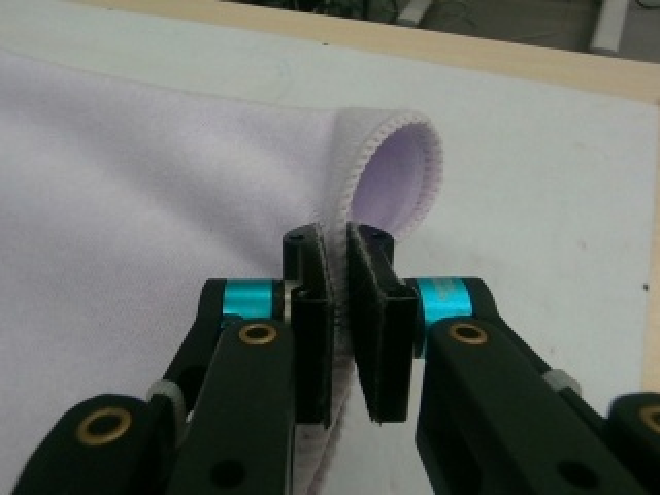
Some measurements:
**Now determine: the spot at pixel (512, 287) or the spot at pixel (539, 118), which is farther from the camera?**
The spot at pixel (539, 118).

**Tell me the distance from the viewpoint to the spot at pixel (597, 378).**
16.5 cm.

**What's the depth of the spot at pixel (48, 223) in this frame?**
18.3 cm.

**depth from camera for the spot at pixel (436, 394)**
7.0 cm.

**What's the camera depth reading for the spot at pixel (36, 341)?**
16.4 cm.

**What's the camera's distance to the spot at pixel (341, 423)?**
15.0 cm.

